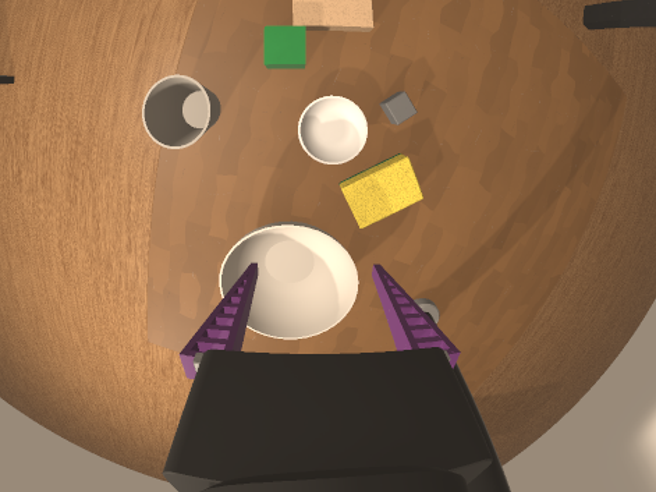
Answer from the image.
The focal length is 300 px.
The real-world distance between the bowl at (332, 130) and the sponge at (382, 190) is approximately eleven centimetres.
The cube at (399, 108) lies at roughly thirty-six centimetres from the camera.
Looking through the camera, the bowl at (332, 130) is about thirty-nine centimetres away.
